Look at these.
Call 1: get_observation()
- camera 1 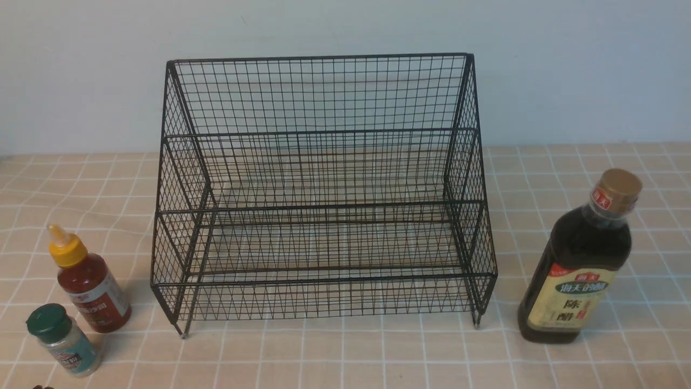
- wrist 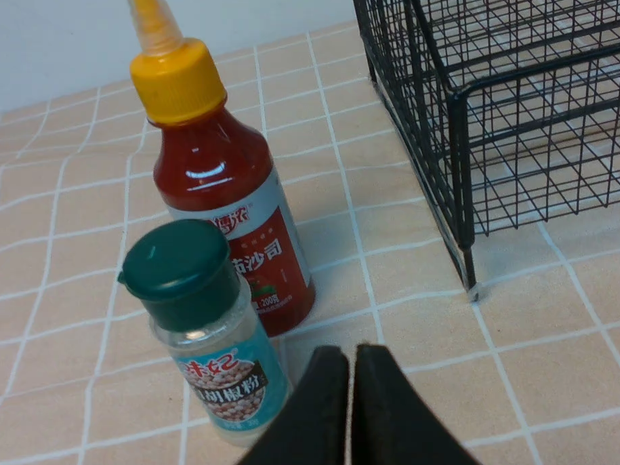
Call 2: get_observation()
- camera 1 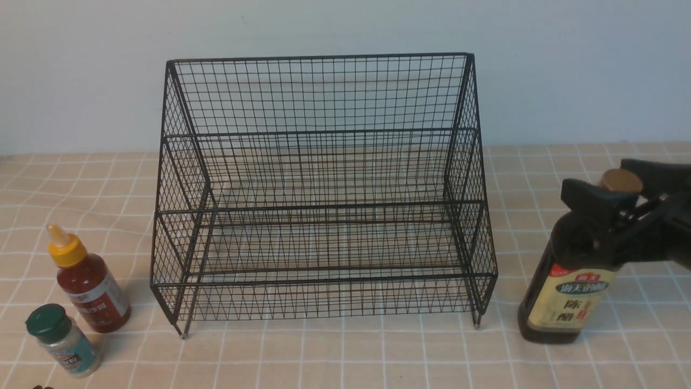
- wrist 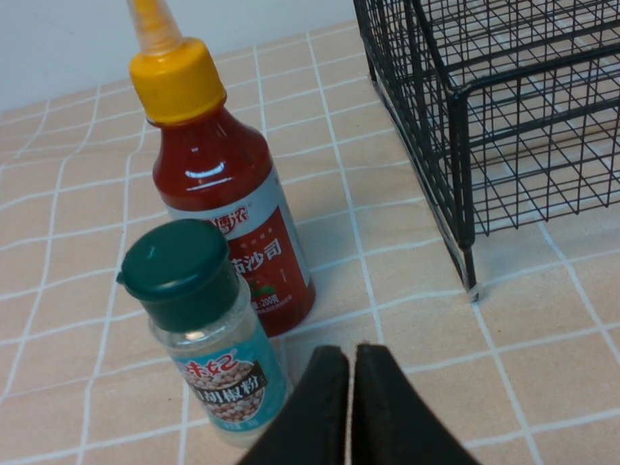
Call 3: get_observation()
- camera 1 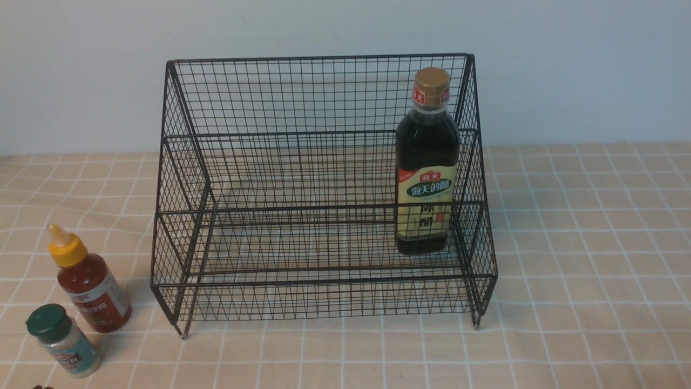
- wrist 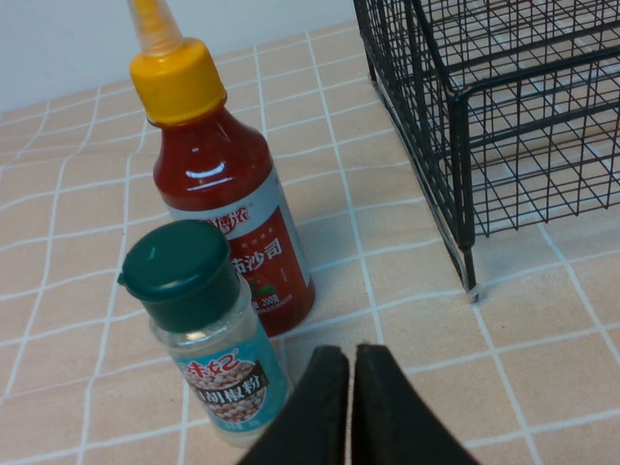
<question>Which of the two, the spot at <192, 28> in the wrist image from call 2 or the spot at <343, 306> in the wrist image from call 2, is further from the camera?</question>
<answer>the spot at <192, 28> in the wrist image from call 2</answer>
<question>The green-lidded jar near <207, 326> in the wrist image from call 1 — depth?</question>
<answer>20.9 centimetres</answer>
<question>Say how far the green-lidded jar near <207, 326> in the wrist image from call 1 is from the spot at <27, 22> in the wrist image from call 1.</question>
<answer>41.3 centimetres</answer>
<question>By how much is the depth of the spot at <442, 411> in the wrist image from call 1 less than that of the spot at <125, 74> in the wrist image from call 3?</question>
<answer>29.9 centimetres</answer>
